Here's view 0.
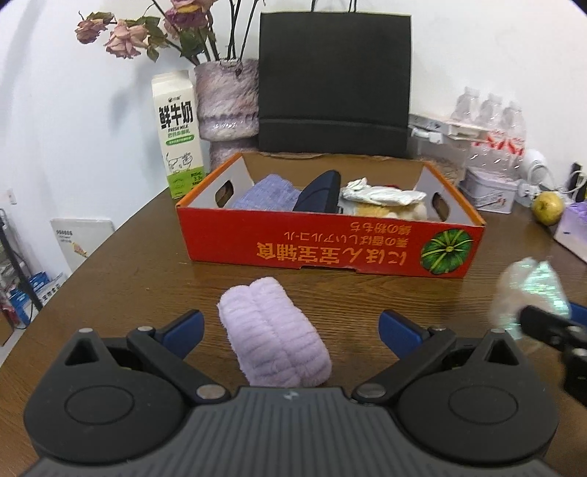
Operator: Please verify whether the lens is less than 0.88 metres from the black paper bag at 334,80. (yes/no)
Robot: yes
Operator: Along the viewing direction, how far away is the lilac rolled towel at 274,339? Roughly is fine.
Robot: approximately 0.16 metres
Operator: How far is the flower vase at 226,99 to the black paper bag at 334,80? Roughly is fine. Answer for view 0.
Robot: approximately 0.18 metres
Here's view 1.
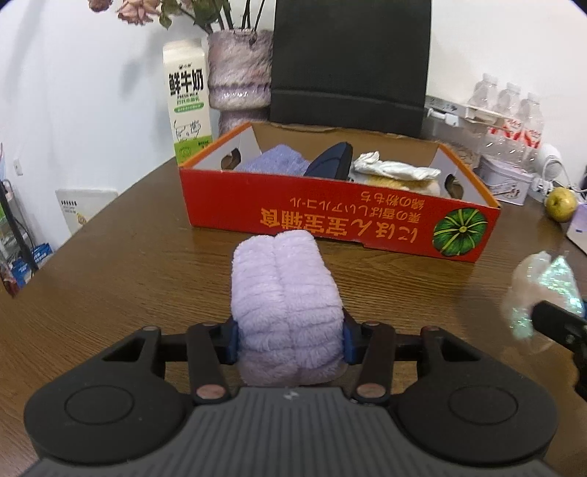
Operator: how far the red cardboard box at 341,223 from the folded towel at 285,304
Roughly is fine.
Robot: approximately 0.15 metres
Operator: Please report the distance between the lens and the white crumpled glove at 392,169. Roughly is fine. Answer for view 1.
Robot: approximately 0.25 metres
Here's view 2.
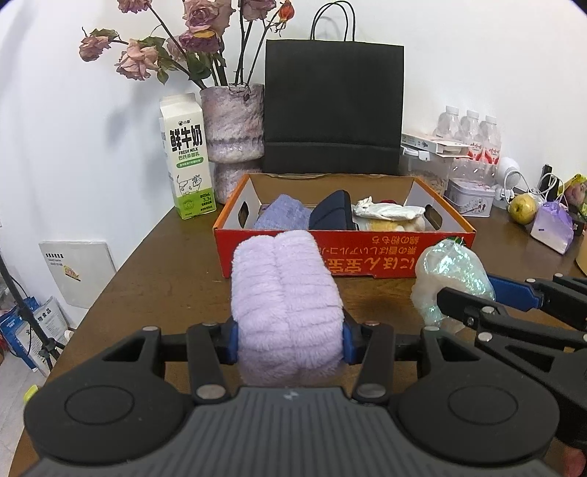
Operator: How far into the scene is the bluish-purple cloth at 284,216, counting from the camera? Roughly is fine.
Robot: approximately 0.40 metres
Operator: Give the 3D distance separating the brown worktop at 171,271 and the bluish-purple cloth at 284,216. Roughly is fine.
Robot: approximately 0.18 metres
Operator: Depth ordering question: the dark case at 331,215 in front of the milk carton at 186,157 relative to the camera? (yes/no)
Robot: yes
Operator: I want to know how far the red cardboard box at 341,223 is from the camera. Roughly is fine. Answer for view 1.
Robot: approximately 0.25 metres
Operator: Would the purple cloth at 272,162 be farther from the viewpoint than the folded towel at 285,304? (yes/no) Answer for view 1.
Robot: yes
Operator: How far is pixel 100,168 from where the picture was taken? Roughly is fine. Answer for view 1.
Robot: approximately 0.69 metres
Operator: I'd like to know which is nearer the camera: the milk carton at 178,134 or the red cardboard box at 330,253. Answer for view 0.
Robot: the red cardboard box
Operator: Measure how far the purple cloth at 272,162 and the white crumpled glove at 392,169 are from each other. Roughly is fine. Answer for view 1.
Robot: approximately 0.16 metres
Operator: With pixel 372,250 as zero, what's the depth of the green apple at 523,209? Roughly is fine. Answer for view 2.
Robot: approximately 0.13 metres
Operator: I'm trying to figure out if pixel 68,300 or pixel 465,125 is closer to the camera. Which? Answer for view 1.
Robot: pixel 68,300
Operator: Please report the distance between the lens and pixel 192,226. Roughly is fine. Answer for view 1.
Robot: approximately 0.29 metres
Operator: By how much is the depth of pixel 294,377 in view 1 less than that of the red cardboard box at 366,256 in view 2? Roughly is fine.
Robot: 0.20 metres
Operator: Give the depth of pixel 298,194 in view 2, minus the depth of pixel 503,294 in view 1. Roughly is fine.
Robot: 0.30 metres
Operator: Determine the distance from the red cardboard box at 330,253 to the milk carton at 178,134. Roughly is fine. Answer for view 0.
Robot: approximately 0.34 metres
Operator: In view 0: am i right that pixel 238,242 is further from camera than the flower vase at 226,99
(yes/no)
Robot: no
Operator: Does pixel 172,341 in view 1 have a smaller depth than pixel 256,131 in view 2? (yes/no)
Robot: yes
